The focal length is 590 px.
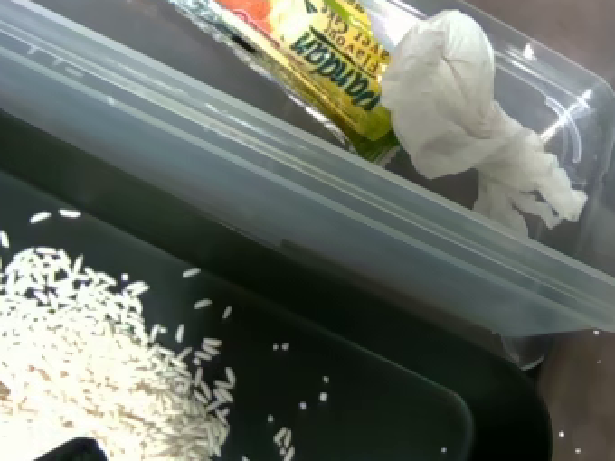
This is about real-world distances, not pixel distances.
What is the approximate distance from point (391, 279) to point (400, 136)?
48 millimetres

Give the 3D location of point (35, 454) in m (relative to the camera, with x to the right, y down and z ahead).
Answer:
(-0.085, 0.071, 0.193)

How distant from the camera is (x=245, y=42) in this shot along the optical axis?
0.729ft

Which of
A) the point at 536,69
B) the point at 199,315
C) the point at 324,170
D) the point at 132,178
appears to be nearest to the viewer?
the point at 324,170

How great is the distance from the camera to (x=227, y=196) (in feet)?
0.570

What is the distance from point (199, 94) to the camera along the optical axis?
13.0cm

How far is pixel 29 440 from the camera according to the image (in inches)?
7.64

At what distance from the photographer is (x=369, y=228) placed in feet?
0.498

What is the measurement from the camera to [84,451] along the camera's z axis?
3.75 inches

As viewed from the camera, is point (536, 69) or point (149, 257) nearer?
point (149, 257)

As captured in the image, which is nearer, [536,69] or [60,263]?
[60,263]

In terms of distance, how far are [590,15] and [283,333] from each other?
167mm

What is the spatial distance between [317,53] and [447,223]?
0.123 metres

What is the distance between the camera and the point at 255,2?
22.9cm

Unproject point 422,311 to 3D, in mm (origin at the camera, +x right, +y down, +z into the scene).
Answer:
(41, 29, 203)

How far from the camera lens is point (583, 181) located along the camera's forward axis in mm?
235

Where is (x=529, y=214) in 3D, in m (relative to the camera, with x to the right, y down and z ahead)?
(0.089, -0.007, 0.227)

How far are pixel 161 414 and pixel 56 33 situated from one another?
12.4cm

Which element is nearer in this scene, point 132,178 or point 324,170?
point 324,170

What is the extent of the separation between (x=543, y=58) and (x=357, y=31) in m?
0.085

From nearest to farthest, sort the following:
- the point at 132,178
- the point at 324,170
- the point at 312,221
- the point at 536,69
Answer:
the point at 324,170, the point at 312,221, the point at 132,178, the point at 536,69

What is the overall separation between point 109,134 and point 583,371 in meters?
0.191

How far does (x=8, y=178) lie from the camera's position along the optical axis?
0.714 feet
